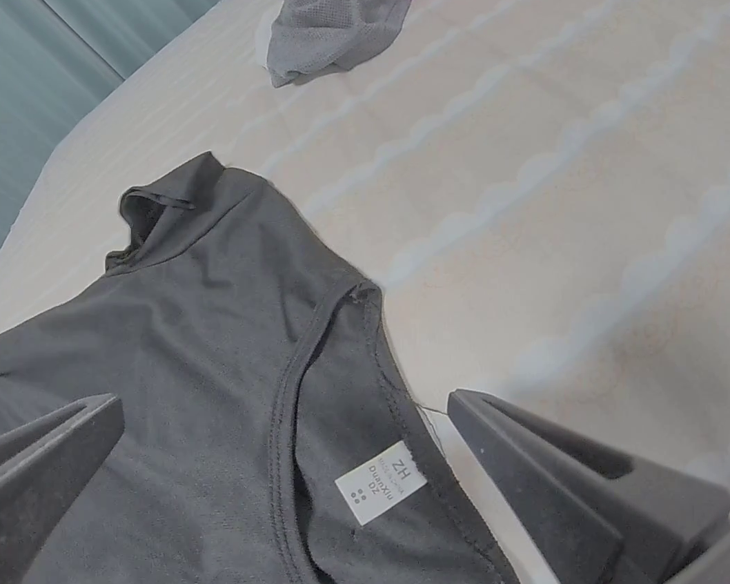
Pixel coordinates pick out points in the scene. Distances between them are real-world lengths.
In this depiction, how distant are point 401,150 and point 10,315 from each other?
24.98 inches

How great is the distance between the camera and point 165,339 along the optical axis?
225mm

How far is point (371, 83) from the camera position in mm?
271

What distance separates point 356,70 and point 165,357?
0.29 m

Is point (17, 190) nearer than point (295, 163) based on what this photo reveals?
No

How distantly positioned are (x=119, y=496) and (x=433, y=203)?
261 millimetres

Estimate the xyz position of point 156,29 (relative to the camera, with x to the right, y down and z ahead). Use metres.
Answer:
(-0.797, -1.045, 1.018)

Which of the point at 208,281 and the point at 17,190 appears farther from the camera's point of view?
the point at 17,190

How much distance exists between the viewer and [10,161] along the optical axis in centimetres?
117.7

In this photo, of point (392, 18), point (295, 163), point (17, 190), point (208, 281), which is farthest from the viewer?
point (17, 190)

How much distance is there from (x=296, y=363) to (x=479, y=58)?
0.805 ft

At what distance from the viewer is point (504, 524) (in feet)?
0.41

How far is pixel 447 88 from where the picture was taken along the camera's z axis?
0.762 feet

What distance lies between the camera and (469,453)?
14.3cm

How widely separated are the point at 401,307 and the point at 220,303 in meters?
0.12

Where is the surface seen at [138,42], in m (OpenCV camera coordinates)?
(-0.892, -1.008, 1.028)

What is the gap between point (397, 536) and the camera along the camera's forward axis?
132mm

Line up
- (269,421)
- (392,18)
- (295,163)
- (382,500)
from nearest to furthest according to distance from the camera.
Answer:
(382,500)
(269,421)
(295,163)
(392,18)

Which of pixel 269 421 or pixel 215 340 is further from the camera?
pixel 215 340

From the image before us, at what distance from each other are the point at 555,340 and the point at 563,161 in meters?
0.10

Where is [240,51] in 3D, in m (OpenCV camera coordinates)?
(-0.183, -0.376, 0.456)

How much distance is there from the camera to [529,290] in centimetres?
16.0

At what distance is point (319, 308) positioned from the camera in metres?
0.19
